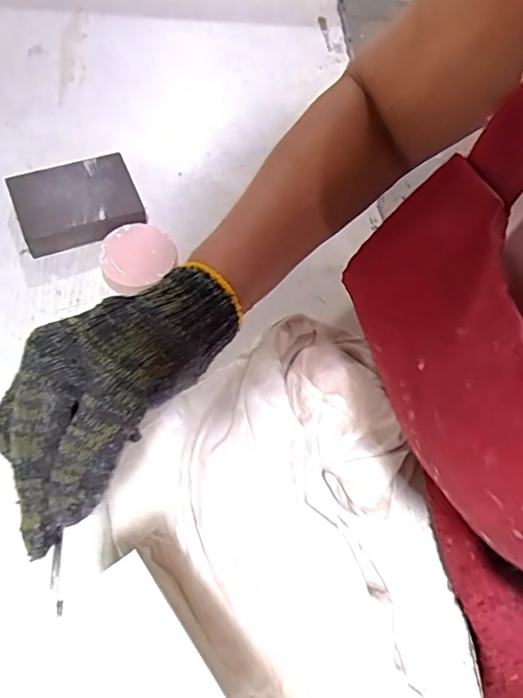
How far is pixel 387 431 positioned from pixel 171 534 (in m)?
0.16

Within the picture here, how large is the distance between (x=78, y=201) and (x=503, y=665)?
1.514 ft

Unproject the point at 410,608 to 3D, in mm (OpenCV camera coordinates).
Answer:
(100, 175, 369)

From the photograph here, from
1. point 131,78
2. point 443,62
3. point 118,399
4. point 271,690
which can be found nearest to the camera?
point 118,399

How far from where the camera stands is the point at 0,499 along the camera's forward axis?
1.222 feet

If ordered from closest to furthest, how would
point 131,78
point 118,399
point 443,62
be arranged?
point 118,399 → point 443,62 → point 131,78

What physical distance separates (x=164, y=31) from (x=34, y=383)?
524 mm

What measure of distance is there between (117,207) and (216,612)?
0.32 metres

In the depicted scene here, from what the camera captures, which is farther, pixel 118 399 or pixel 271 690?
pixel 271 690

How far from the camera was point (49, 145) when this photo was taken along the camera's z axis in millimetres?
521

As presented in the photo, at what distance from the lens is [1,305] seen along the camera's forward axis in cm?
42.7

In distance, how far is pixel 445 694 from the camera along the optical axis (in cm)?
34.3

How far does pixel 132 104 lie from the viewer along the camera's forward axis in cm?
56.3

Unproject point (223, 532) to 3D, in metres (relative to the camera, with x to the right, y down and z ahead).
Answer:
(-0.024, 0.115, 0.344)

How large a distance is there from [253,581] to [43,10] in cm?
64.5

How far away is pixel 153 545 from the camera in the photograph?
0.35 m

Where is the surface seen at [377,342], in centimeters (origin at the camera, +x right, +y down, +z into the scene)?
(5.5, -0.3, 25.8)

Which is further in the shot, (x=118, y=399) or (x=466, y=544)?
(x=466, y=544)

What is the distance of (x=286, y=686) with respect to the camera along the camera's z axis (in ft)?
1.10

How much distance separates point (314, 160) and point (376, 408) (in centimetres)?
15.9

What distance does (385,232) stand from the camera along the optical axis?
227mm

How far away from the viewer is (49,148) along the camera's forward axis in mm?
519
